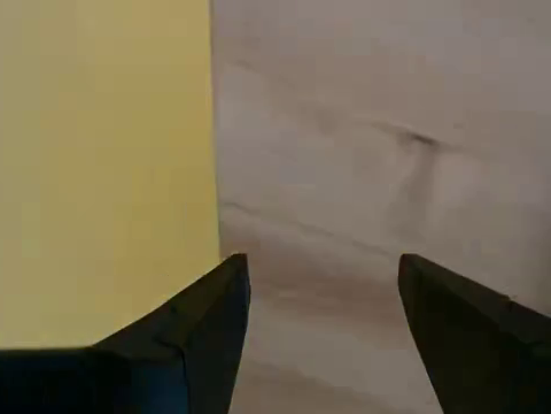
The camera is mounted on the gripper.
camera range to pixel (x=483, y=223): 157 millimeters.
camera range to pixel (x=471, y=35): 149 millimeters.
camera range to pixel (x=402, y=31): 146 millimeters.
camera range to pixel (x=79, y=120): 141 millimeters.
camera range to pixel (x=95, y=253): 146 millimeters.
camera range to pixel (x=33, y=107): 139 millimeters.
